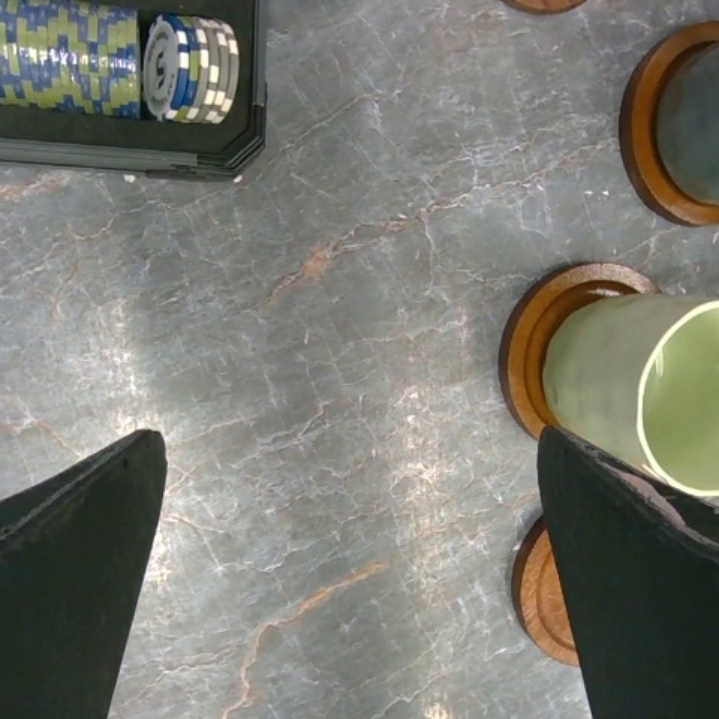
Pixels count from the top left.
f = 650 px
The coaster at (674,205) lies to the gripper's right.
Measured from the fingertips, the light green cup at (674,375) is 10.5 inches away.
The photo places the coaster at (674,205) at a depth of 14.2 inches.
